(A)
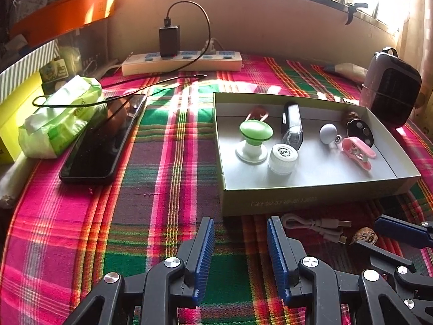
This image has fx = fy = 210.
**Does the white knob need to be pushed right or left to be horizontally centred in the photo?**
Left.

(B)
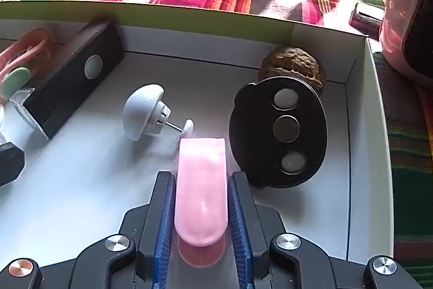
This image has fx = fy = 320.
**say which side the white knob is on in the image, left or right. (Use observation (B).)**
Left.

